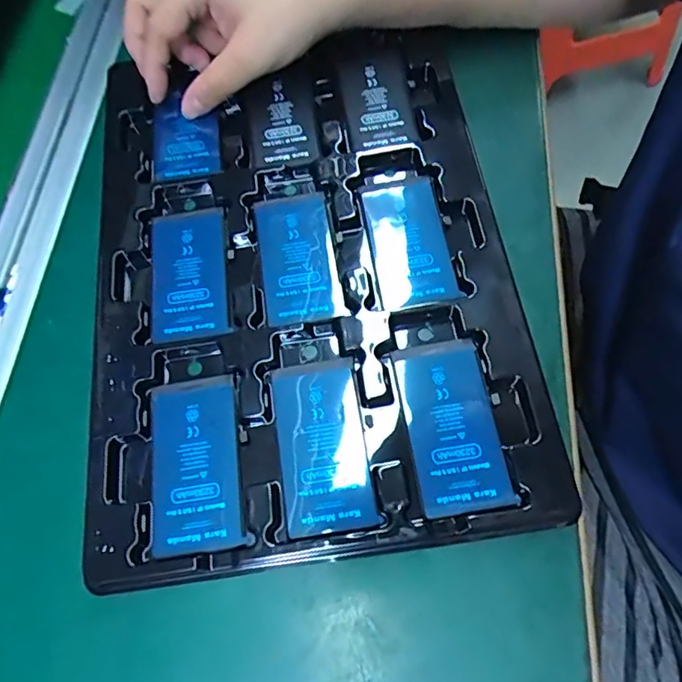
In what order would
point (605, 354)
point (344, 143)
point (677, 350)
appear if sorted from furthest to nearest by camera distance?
1. point (344, 143)
2. point (605, 354)
3. point (677, 350)

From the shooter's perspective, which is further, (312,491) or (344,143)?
(344,143)

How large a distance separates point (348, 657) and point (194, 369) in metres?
0.158

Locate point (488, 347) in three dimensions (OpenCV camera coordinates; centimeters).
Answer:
(7.5, 0.3, 27.2)

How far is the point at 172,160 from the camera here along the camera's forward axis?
0.342m

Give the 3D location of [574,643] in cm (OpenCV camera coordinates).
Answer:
(10.0, 13.0, 23.0)

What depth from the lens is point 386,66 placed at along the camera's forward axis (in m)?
0.356

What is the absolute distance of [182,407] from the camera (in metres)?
0.277

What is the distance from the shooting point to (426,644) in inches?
9.26

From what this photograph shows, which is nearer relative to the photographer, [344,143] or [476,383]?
[476,383]

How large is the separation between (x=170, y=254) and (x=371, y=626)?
0.731 feet

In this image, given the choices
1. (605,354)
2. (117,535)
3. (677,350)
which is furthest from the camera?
(605,354)

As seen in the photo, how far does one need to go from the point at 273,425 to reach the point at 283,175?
0.156 metres

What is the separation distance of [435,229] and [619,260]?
0.099 meters

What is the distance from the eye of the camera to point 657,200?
0.255m

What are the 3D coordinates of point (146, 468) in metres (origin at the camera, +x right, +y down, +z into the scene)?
(-0.098, 0.064, 0.270)

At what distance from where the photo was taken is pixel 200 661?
0.239m

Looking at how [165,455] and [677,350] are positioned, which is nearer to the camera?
[677,350]

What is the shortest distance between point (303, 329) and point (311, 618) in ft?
0.458

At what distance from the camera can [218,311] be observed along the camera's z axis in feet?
0.974

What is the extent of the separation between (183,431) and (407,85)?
0.849ft

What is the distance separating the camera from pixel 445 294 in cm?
29.2

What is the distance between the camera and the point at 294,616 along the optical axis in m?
0.242
